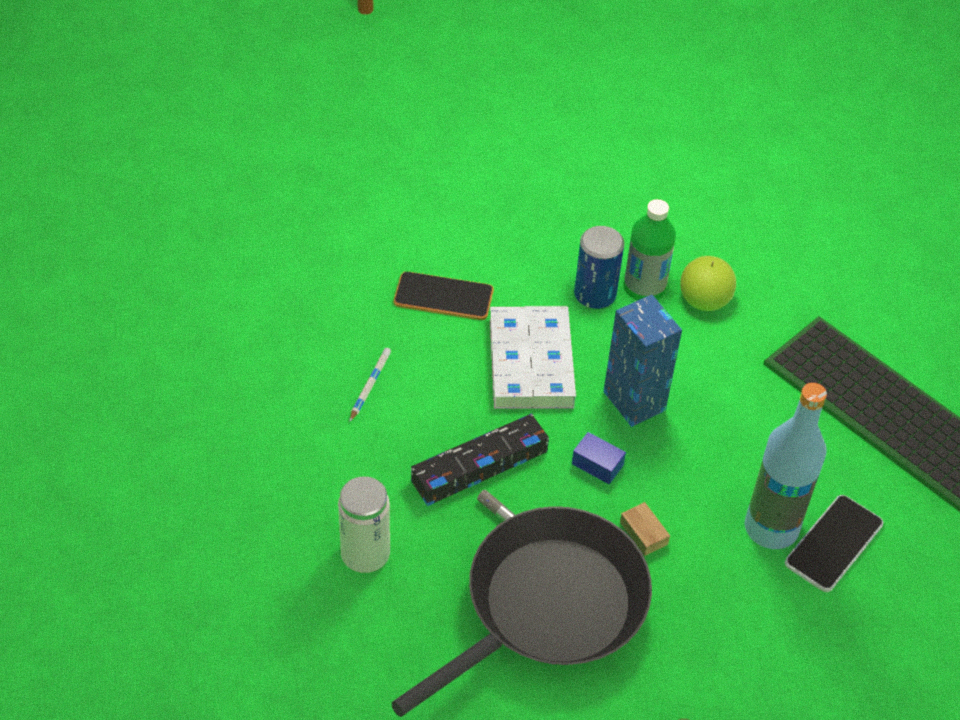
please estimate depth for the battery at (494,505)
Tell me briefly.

I'd estimate 2.24 m.

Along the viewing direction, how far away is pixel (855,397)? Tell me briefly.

About 2.38 m.

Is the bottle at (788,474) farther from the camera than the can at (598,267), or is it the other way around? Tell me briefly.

The more distant is the can.

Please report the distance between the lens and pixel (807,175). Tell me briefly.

2.69 m or so.

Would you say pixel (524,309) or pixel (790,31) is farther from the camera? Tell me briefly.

pixel (790,31)

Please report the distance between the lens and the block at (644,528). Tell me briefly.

Somewhere near 2.22 m.

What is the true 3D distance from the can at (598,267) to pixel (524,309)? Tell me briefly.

Estimated: 0.13 m.

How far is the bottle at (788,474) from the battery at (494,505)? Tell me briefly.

About 0.41 m.

